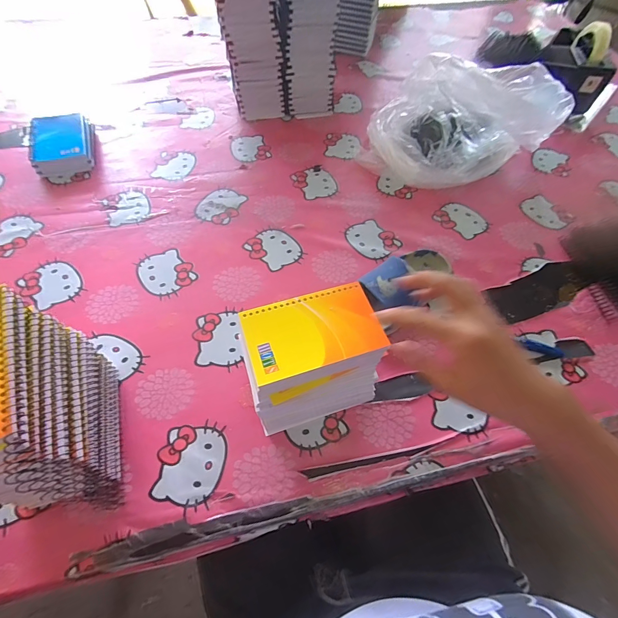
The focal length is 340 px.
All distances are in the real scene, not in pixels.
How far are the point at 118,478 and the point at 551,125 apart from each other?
819mm

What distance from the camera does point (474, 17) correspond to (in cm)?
102.0

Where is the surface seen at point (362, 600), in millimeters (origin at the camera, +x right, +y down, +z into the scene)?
(60, 327, 387)

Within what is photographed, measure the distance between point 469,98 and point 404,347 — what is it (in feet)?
1.621

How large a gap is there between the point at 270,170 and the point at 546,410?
1.826 ft

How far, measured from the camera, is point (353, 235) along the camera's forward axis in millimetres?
558

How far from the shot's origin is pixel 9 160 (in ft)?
2.046

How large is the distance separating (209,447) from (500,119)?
66.4cm

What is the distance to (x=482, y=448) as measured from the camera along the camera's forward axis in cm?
39.4

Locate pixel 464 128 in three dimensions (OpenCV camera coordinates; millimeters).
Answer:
(271, -314, 600)

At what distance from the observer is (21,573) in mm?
324

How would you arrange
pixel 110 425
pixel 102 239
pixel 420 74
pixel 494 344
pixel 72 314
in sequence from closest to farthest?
pixel 494 344 < pixel 110 425 < pixel 72 314 < pixel 102 239 < pixel 420 74

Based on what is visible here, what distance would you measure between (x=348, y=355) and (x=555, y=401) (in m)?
0.165

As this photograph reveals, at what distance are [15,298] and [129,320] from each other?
18.2 cm

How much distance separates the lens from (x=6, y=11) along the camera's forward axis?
4.559 feet

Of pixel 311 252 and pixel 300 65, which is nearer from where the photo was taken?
pixel 311 252

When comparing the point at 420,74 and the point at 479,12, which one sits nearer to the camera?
the point at 420,74

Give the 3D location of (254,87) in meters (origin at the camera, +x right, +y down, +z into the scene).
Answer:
(-0.105, -0.425, 0.662)

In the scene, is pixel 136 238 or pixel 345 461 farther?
pixel 136 238

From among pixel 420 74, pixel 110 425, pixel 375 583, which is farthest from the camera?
pixel 420 74

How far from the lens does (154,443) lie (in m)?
0.384

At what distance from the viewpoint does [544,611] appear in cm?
20.7

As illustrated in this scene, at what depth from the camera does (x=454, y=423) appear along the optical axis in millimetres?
406
